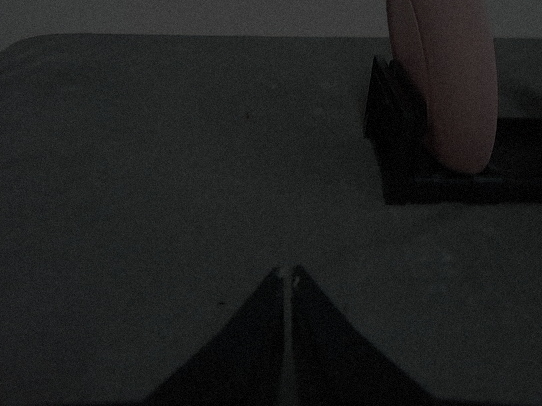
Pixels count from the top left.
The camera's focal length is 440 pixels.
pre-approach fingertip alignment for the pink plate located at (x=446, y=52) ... 9.2 cm right; 4.9 cm up
